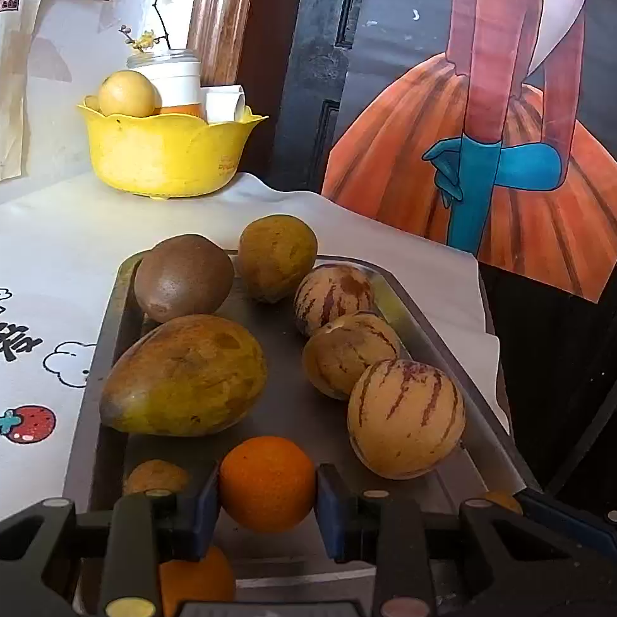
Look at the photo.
### Would the yellow-green fruit near (194, 374) survive a crop that discards the right half of the image?
yes

### If objects in the photo were listed from top to bottom, which of the small orange fruit near (268, 477) or the yellow-green fruit near (194, 374) would come later?
the small orange fruit

